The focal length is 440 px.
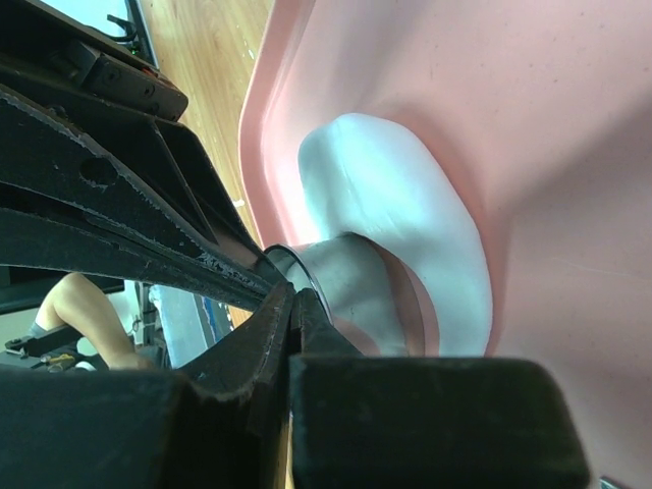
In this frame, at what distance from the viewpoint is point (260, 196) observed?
0.812ft

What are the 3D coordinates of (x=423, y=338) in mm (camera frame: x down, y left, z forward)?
(31, -32, 146)

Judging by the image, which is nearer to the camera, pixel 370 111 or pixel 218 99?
pixel 370 111

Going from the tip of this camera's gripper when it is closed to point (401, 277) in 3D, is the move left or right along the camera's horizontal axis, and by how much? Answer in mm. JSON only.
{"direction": "right", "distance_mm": 37}

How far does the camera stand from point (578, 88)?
0.297 ft

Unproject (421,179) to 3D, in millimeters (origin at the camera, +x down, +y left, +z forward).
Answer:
(-17, -25, 116)

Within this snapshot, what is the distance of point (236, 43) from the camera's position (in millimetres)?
263

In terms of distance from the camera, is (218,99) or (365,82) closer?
(365,82)

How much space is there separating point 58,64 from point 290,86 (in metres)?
0.102

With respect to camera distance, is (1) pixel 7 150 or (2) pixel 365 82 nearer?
(1) pixel 7 150

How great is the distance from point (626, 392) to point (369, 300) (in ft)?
0.261

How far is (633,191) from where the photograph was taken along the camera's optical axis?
85 mm

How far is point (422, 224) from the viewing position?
0.117 metres

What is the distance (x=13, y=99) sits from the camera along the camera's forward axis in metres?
0.090

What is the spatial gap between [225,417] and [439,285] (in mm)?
91

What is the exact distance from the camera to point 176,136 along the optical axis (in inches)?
6.55

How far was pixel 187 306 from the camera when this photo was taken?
0.567 metres

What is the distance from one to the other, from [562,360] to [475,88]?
0.070m

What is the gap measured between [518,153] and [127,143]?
121 mm

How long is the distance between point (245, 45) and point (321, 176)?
0.142 metres

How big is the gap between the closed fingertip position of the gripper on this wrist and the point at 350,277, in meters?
0.022

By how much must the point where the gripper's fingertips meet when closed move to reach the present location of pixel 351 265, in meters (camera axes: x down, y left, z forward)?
(-0.010, -0.020, 0.011)

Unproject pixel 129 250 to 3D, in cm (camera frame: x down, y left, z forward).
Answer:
(0.2, 5.8, 12.7)

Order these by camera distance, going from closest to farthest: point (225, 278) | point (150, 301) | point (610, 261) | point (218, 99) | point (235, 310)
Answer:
point (610, 261) → point (225, 278) → point (218, 99) → point (235, 310) → point (150, 301)

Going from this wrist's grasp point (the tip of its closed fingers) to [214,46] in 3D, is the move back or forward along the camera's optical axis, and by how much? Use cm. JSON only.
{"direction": "forward", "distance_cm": 15.3}

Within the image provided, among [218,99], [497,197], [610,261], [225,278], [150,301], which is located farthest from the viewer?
[150,301]

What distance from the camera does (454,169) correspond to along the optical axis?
0.407 feet
